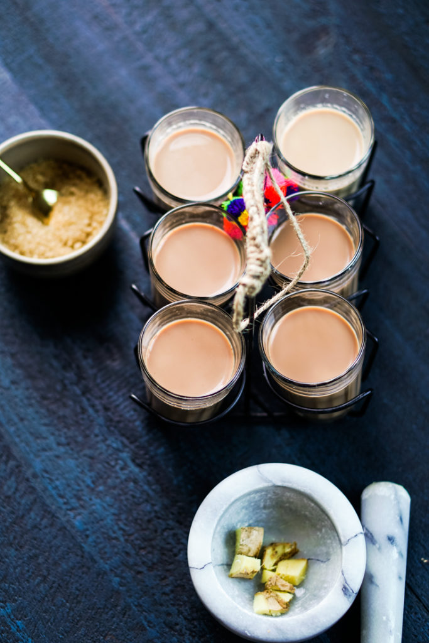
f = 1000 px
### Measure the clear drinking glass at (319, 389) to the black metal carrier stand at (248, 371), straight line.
roughly 2.3 inches

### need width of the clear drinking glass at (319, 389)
roughly 2.3 inches

